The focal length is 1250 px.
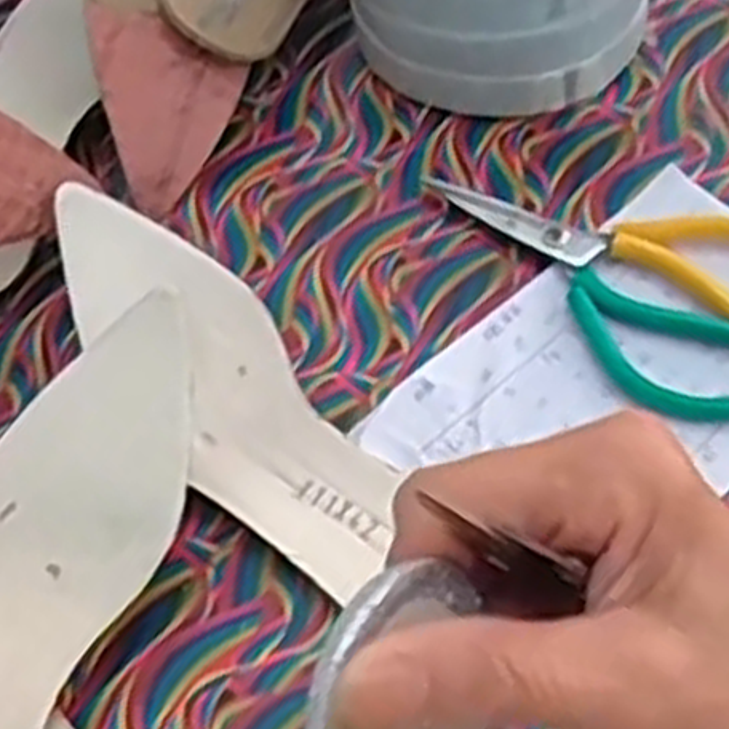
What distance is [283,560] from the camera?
19.30 inches

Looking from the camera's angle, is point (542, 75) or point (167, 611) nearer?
point (167, 611)

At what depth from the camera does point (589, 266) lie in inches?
22.05

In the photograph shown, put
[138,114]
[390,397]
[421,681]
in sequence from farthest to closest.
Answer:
[138,114] → [390,397] → [421,681]

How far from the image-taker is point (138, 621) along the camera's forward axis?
48.8 cm

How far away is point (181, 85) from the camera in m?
0.622

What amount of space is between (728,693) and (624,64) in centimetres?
46.1

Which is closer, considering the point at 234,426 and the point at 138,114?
the point at 234,426

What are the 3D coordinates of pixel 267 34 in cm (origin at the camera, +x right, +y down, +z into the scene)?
(-4.8, -16.4, 63.0)

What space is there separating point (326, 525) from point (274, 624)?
0.143 ft

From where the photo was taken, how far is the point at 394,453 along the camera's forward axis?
1.675ft

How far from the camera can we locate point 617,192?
0.596 meters

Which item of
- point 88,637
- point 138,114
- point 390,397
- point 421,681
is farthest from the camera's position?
point 138,114

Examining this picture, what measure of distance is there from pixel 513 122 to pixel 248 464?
23.2 centimetres

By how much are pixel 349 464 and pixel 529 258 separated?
136 mm

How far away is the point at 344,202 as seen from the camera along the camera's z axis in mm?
606

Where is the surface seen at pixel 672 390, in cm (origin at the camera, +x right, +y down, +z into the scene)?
(12.8, 1.1, 51.8)

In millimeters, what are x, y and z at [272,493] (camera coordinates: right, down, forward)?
(-37, 52, 502)

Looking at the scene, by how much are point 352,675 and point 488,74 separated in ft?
1.455

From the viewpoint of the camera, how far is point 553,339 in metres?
0.546

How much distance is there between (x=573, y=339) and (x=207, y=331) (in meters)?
0.160

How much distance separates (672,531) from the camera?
0.817 feet

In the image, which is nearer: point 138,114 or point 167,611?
point 167,611
